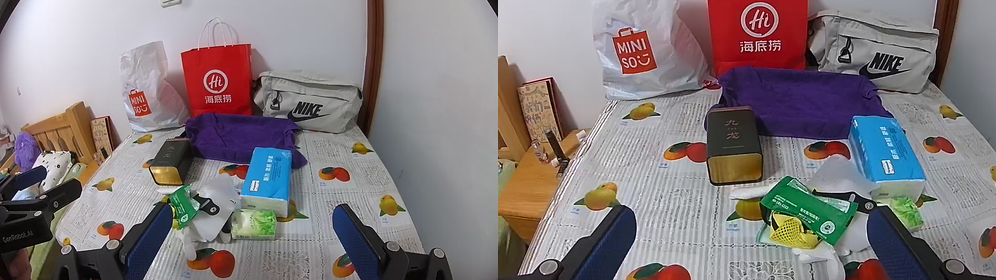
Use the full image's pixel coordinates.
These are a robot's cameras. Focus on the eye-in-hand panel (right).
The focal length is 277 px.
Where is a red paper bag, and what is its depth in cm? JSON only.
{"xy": [757, 23], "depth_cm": 59.7}
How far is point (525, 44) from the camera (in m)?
0.640
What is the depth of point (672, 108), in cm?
58.5
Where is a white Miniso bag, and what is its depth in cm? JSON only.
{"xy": [640, 32], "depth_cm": 49.5}
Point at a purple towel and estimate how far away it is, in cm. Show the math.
Position in the image: (802, 104)
Edge pixels: (720, 98), (887, 110)
Size in the image = √((887 − 720)² + (110 − 98)²) = 167 px
Actual size ≈ 34.5 cm
Distance = focal length × actual size / size in the image = 277 × 34.5 / 167 = 57.2 cm
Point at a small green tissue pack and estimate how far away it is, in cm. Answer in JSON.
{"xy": [906, 213], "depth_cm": 33.1}
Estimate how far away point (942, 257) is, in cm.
28.2
